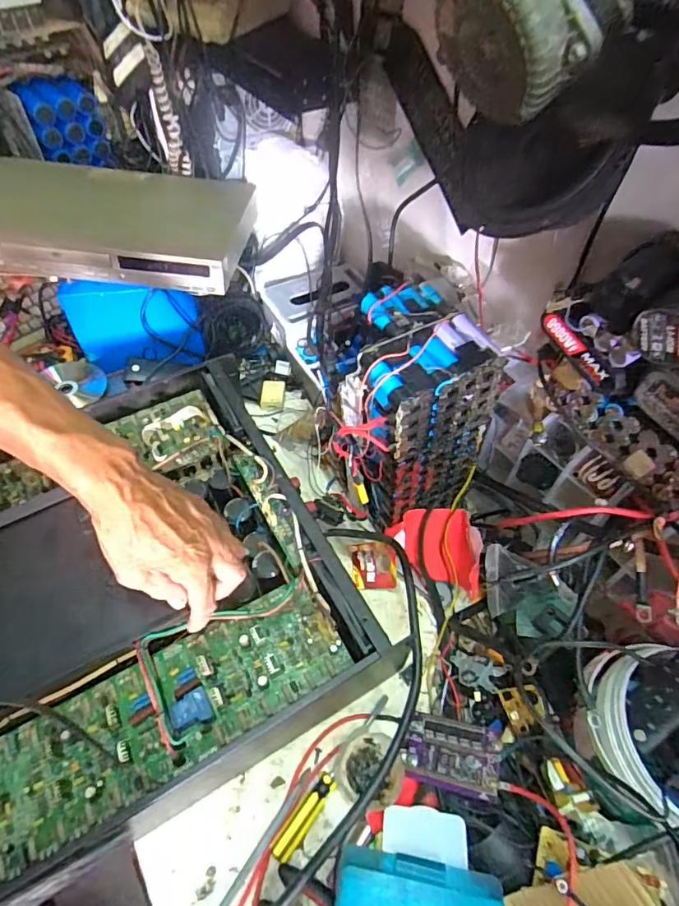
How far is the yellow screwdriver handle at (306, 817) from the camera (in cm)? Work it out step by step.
Edge pixels: (330, 776), (276, 861)
Physical span ≈ 9.5 cm
Span in the image = sqrt((330 - 276)^2 + (861 - 776)^2) = 101 px
Focal length ≈ 490 px
Distance = focal length * physical span / span in the image = 490 * 9.5 / 101 = 46.1 cm
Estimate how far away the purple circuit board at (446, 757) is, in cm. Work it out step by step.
Edge pixels: (404, 745), (500, 769)
Physical span ≈ 9.6 cm
Span in the image = sqrt((500 - 404)^2 + (769 - 745)^2) = 99 px
Distance = focal length * physical span / span in the image = 490 * 9.6 / 99 = 47.5 cm
